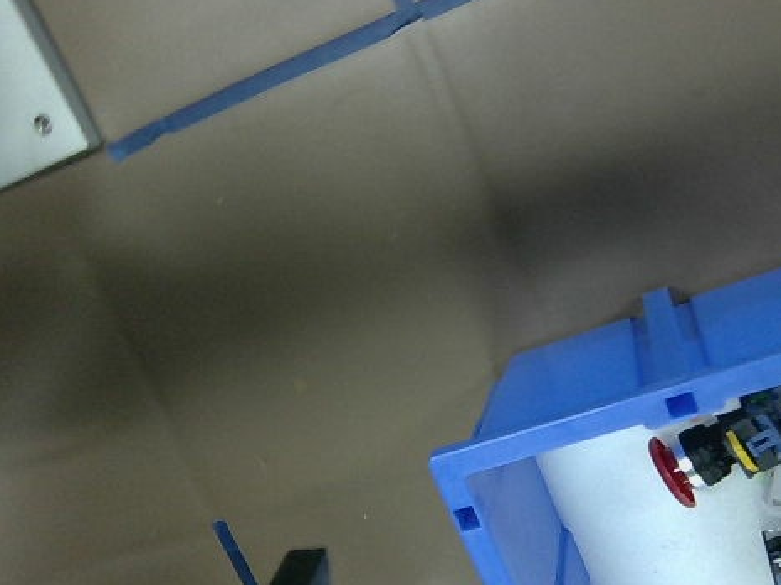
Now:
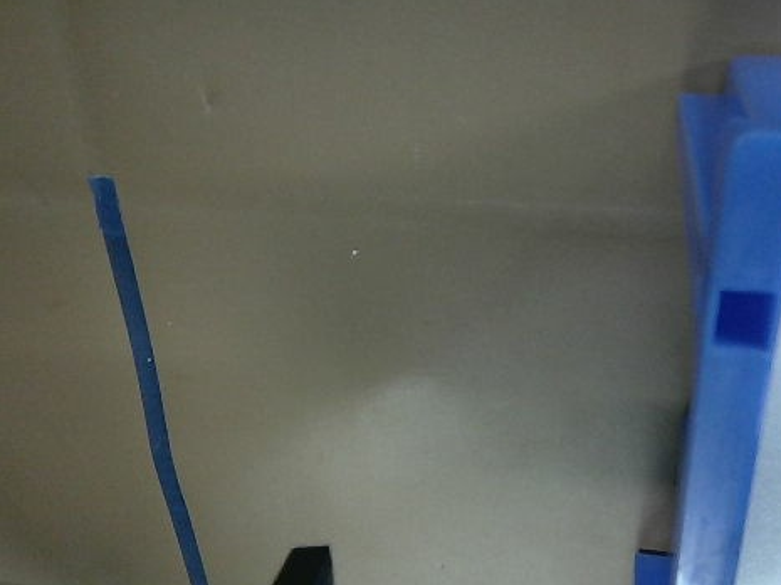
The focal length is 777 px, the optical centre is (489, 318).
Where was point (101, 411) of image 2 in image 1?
out of view
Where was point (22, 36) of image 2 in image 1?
[159, 459]
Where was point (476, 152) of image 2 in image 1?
[409, 440]
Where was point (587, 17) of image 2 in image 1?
[435, 358]
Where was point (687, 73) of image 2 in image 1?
[496, 367]
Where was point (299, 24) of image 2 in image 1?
[297, 408]
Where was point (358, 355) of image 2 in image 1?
[389, 576]
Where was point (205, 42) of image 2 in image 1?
[253, 432]
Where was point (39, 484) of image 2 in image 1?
out of view
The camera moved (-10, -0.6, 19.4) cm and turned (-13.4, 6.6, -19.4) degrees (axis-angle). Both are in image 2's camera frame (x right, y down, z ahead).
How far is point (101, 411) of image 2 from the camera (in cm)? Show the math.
Match in image 1: out of view, so can't triangulate
Depth by eye ≈ 35.0 cm
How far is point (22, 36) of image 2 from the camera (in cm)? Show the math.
Match in image 1: (159, 459)
Lens distortion: small
With the camera's turn undone = (159, 459) rotated by (13.4, -6.6, 19.4) degrees = (49, 142)
Disparity in y = 142 − 36 = 106 px
Pixels from centre = 142 − 318 = -176 px
Depth = (focal length × move down − pixels from centre × move ahead) ÷ disparity = (777 × (-0.6) − (-176) × 19.4) ÷ 106 = (-466.2 − (-3414.4)) ÷ 106 = 2948.2 ÷ 106 = 27.8 cm
